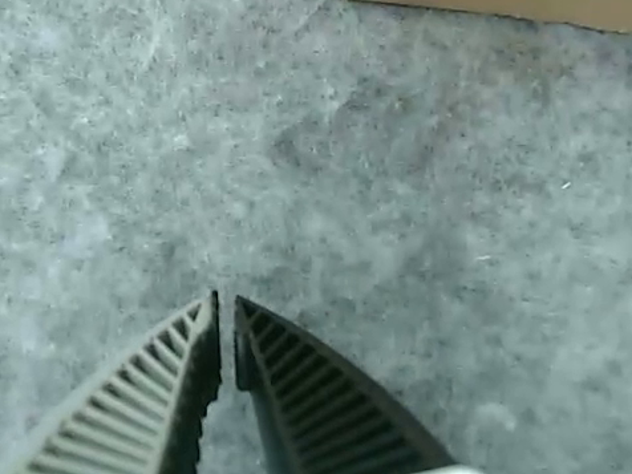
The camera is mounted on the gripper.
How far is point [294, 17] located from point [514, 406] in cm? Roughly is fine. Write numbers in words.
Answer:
fourteen centimetres
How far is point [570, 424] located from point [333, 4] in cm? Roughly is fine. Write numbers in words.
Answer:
fifteen centimetres
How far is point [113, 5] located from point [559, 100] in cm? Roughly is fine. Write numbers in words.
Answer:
fourteen centimetres
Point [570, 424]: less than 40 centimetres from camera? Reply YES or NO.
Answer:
YES
